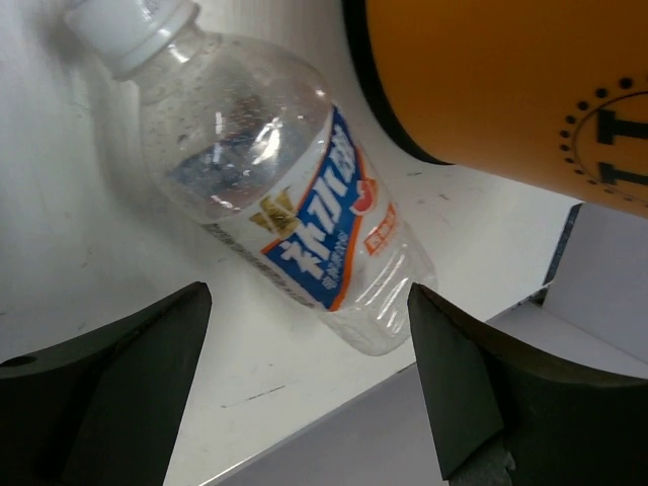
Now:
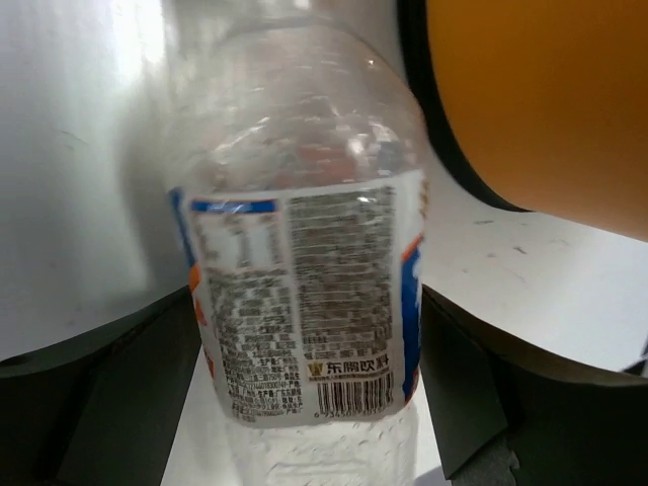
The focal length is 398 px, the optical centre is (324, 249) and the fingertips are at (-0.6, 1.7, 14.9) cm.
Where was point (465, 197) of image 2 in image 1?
[400, 154]
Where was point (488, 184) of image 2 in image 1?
[417, 143]
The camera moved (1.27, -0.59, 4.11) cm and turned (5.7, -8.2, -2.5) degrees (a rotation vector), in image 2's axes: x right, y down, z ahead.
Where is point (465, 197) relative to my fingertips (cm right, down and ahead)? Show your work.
Same point in image 1: (400, 154)
Lens distortion: small
Corrected for the turn = (400, 154) rotated by (-5.7, 8.2, 2.5) degrees = (462, 197)
Parallax in x = 462 - 465 = -3 px, too small to triangulate
Depth by eye ≈ 20.1 cm
Right of the camera = (x - centre x) · depth / focal length = (465 - 324) · 20.1 / 398 = 7.1 cm
Down from the camera = (y - centre y) · depth / focal length = (197 - 249) · 20.1 / 398 = -2.6 cm
From the fingertips = (right, down, depth) - fingertips = (7.1, -2.6, 20.1) - (-0.6, 1.7, 14.9) = (7.7, -4.3, 5.2) cm
Is that point where the fingertips would close? no
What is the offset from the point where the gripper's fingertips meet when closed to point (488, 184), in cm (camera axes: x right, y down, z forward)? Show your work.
Same point in image 1: (417, 143)
Lens distortion: small
Corrected for the turn = (417, 143) rotated by (-5.7, 8.2, 2.5) degrees = (481, 186)
Parallax in x = 481 - 488 = -7 px, too small to triangulate
Depth by eye ≈ 18.2 cm
Right of the camera = (x - centre x) · depth / focal length = (488 - 324) · 18.2 / 398 = 7.5 cm
Down from the camera = (y - centre y) · depth / focal length = (184 - 249) · 18.2 / 398 = -3.0 cm
From the fingertips = (right, down, depth) - fingertips = (7.5, -3.0, 18.2) - (-0.6, 1.7, 14.9) = (8.1, -4.7, 3.3) cm
Is that point where the fingertips would close? no
